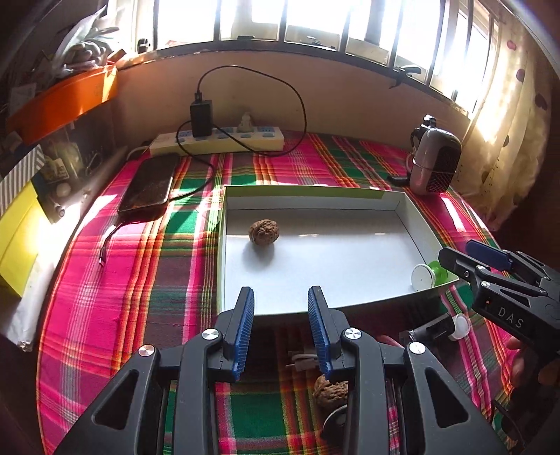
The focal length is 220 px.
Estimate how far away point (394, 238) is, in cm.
24.9
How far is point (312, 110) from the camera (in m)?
0.439
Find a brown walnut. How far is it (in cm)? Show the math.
Location: (263, 231)
Endpoints: (249, 236), (278, 229)
Size in pixels = sqrt((278 - 249)^2 + (236 - 229)^2) = 30 px
Real size ≈ 2.9 cm
Distance = focal length * real size / size in pixels = 220 * 2.9 / 30 = 21.3 cm
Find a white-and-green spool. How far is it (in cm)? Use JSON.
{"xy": [427, 276], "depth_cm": 17.8}
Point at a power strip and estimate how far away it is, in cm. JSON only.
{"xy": [217, 139], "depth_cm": 34.7}
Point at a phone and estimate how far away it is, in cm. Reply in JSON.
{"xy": [149, 185], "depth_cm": 25.9}
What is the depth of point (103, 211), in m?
0.230
